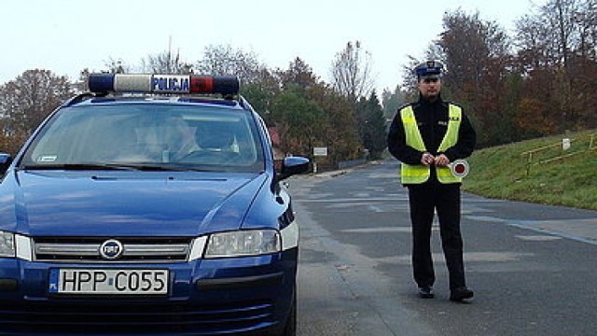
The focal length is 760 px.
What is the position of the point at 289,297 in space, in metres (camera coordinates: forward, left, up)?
(4.09, 0.05, -0.70)

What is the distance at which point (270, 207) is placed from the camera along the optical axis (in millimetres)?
4234

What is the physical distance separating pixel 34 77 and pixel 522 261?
75581 millimetres

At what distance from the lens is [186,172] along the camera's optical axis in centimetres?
480

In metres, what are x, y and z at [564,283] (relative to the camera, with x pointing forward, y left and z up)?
(6.88, -2.42, -1.05)

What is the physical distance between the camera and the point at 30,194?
417cm

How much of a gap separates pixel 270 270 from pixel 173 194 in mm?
709

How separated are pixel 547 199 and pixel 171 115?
17.0 m

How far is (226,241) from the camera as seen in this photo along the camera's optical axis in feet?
12.6

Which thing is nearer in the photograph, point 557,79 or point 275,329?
point 275,329

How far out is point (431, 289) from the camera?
6586mm

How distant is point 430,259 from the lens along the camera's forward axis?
6.45 m

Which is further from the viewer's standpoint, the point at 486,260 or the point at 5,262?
the point at 486,260

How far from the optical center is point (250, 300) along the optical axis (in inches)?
150

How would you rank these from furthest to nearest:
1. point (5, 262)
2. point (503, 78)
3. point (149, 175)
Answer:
1. point (503, 78)
2. point (149, 175)
3. point (5, 262)

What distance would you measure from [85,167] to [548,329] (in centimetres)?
331

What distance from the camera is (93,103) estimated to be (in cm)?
595

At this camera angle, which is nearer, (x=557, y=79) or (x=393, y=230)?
(x=393, y=230)

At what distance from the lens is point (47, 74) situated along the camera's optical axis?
78.6 meters

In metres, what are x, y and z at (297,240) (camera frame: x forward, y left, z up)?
(4.42, 0.01, -0.42)

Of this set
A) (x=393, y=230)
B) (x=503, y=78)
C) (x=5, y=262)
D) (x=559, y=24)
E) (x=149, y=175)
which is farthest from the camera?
(x=503, y=78)

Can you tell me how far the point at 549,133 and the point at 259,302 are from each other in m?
61.5

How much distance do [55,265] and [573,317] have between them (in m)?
3.74
